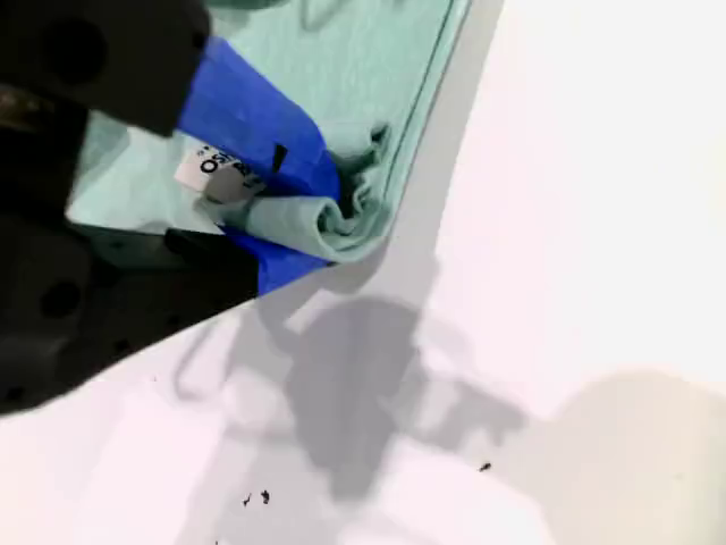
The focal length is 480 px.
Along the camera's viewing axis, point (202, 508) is 0.16 m out.
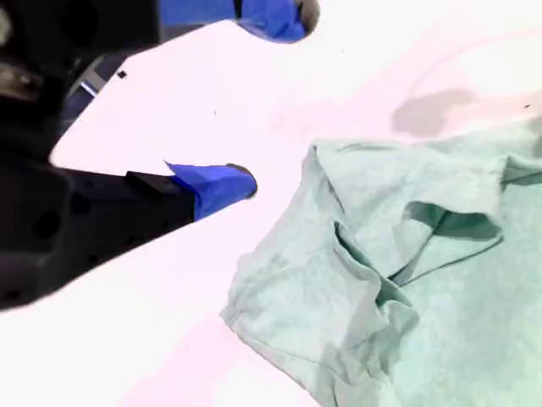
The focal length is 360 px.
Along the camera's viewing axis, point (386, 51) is 0.25 m out.
